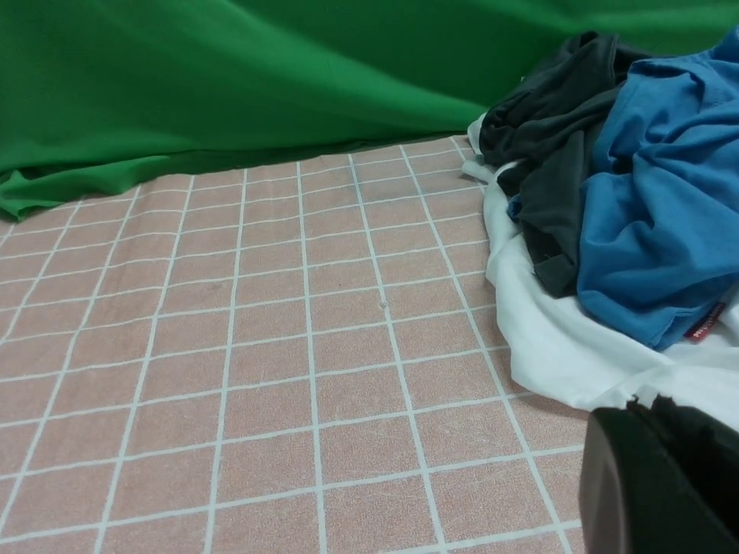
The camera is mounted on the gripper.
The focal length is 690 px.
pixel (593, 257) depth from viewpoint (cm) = 37.8
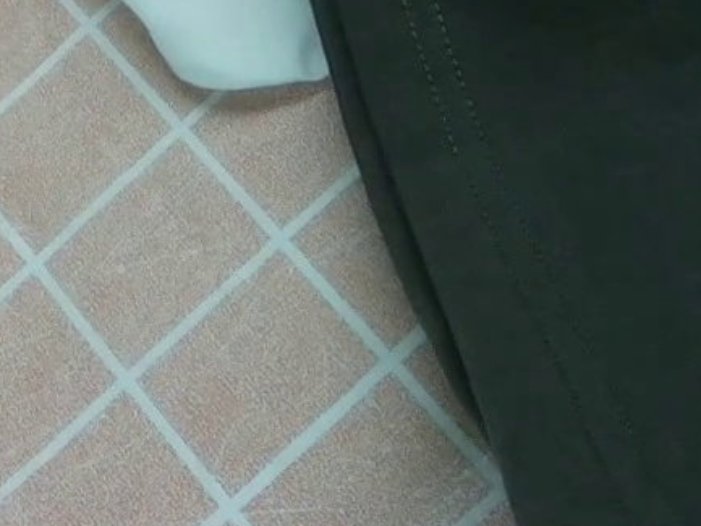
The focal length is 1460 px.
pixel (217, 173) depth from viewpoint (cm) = 34.3
